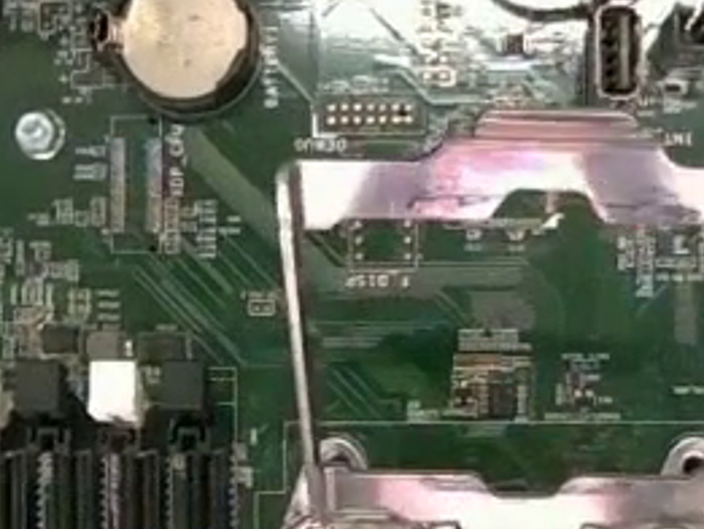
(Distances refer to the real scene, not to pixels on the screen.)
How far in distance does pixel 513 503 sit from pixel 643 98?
6.6 cm

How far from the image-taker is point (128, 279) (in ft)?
0.561

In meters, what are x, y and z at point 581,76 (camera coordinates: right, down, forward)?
(0.036, -0.029, 0.167)

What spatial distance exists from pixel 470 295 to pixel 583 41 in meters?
0.043

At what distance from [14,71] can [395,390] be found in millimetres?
78

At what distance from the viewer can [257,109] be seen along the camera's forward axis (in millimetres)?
172

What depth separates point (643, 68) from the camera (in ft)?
0.544

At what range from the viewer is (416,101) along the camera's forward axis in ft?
0.556

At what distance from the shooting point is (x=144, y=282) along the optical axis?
0.560 feet

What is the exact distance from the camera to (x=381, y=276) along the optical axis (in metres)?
0.167

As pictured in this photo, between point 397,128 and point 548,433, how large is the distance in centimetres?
5.3

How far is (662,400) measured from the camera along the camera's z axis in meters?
0.161

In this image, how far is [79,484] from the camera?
16.5cm

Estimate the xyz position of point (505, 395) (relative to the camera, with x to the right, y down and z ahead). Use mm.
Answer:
(24, 20, 163)

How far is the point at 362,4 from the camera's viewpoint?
0.172 meters

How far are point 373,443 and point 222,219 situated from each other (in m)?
0.042

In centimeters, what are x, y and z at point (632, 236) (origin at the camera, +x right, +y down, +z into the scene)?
(4.3, -0.4, 16.4)
